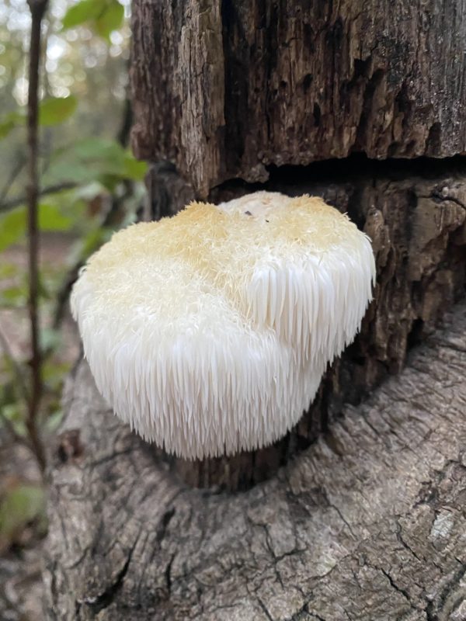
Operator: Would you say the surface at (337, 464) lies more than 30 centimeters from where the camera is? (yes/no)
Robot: yes
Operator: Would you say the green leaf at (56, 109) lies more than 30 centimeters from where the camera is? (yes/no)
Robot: yes
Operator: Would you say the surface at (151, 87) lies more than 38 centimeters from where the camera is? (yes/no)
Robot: yes
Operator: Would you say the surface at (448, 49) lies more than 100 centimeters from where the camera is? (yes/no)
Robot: no
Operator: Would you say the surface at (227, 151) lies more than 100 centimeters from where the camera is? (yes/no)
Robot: no
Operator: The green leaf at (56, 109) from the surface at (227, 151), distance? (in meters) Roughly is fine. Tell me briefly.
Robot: The 3D distance between the green leaf at (56, 109) and the surface at (227, 151) comes to 0.26 meters.
